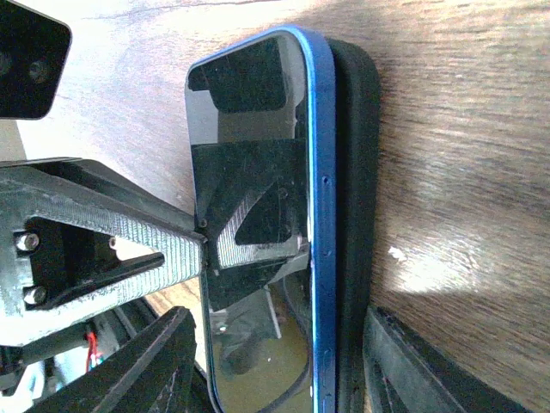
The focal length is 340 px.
which way does the black phone case near column 357, row 83 need to move to get to the blue phone near column 260, row 98? left or right?
left
Which vertical direction in the image takes the gripper away from the black phone case near column 357, row 83, down or up?
down
